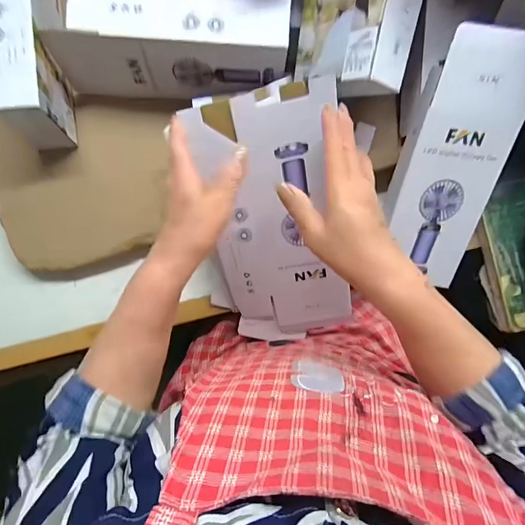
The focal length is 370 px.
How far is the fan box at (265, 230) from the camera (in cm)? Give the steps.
Endpoints: (255, 89), (303, 336)
Real size ≈ 28.3 cm
Size in pixels = √((303 - 255)² + (336 - 89)²) = 252 px
Depth = focal length × real size / size in pixels = 370 × 28.3 / 252 = 41.6 cm
